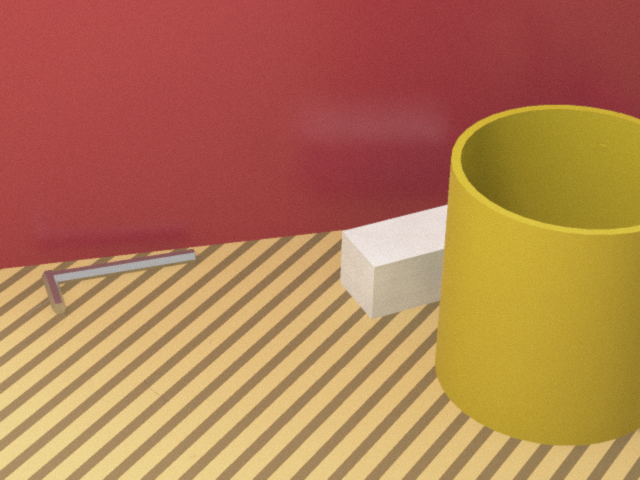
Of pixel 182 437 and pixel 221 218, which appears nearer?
pixel 182 437

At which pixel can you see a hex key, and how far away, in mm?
[107, 271], 608 mm

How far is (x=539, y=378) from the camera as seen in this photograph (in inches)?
20.52

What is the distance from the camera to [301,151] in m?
0.616

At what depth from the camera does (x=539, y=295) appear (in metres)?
0.504

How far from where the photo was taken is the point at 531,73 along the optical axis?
62.2 centimetres

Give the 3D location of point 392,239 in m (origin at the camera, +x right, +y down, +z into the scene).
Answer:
(0.027, 0.000, 0.594)

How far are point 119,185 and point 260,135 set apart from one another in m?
0.057

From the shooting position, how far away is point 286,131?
0.610m

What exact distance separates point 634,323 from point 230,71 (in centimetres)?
17.8

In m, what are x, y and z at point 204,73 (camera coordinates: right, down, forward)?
(-0.042, -0.061, 0.588)

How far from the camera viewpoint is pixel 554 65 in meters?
0.623

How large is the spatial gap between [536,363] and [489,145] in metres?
0.080

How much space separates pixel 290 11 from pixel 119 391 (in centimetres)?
15.0

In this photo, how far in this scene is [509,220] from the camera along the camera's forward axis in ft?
1.627

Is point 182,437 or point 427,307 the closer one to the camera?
point 182,437

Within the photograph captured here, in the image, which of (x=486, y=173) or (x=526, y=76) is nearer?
(x=486, y=173)

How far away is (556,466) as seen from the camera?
0.526 m
